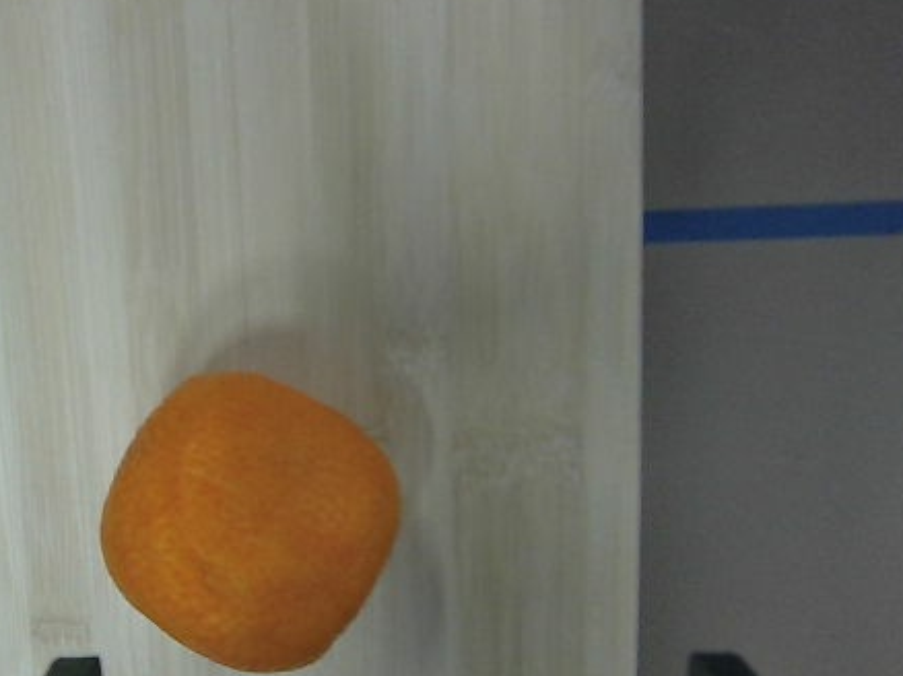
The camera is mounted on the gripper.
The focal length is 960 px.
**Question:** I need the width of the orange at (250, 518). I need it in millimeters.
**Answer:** 68

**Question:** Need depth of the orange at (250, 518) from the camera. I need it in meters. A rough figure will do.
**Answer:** 0.22

